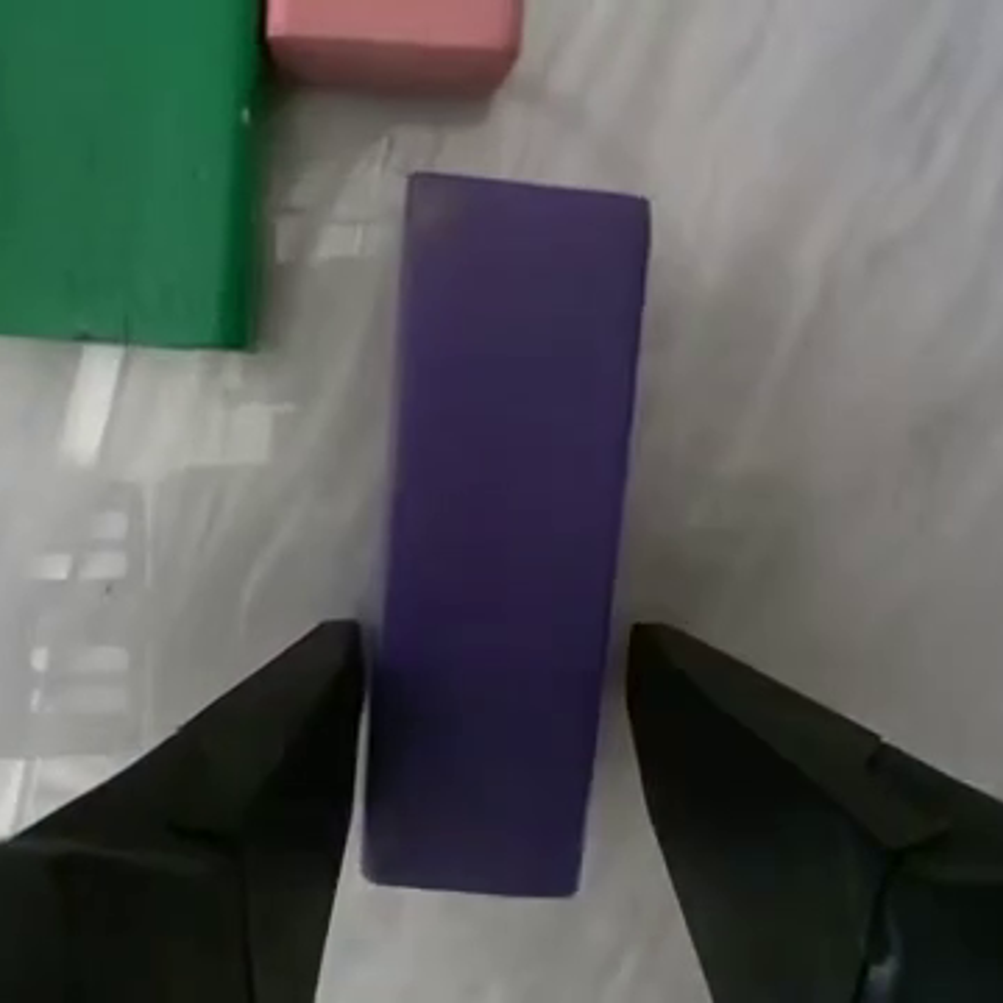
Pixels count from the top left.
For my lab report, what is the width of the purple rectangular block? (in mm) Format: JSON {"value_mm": 22}
